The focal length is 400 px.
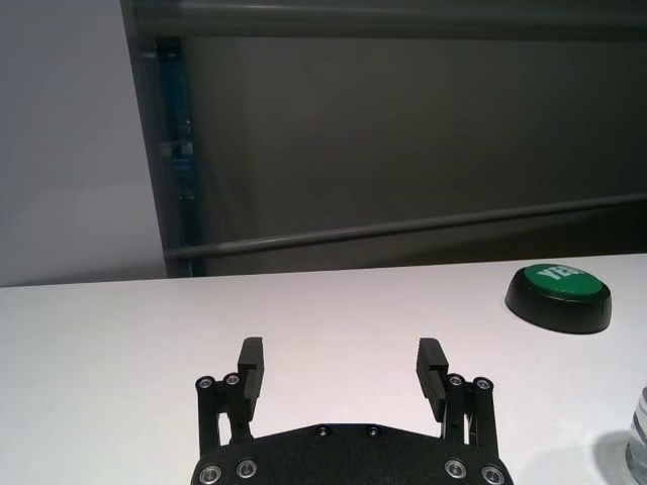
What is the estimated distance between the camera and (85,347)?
0.345 meters

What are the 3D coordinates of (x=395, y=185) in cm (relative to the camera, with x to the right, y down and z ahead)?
(18.3, -13.7, 96.2)

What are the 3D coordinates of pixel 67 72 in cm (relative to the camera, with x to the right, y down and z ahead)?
(-26.1, -17.5, 40.4)

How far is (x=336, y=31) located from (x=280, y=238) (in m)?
0.346

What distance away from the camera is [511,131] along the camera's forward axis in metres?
0.986

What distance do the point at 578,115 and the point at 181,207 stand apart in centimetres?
101.7

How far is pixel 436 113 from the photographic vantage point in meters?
0.924

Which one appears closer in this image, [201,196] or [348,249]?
[201,196]

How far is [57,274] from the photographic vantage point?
18.71 inches

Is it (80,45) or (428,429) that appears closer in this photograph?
(428,429)

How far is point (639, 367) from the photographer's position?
0.308 meters

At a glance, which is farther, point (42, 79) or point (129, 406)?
point (42, 79)

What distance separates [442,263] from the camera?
108.6cm

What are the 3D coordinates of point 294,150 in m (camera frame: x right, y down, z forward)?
(-0.056, -0.202, 0.874)

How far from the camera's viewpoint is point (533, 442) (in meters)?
0.243

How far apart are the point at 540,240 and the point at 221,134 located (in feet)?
3.032

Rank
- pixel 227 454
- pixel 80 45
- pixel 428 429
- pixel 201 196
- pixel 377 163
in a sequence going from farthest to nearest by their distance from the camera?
pixel 377 163 → pixel 201 196 → pixel 80 45 → pixel 428 429 → pixel 227 454

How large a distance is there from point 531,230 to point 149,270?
3.369 feet

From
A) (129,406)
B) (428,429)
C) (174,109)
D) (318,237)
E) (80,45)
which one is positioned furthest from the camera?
(174,109)

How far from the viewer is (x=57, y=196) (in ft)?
1.457

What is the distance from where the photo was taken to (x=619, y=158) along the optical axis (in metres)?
1.089

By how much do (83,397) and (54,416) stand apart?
0.021m

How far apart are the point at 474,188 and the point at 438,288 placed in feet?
2.183
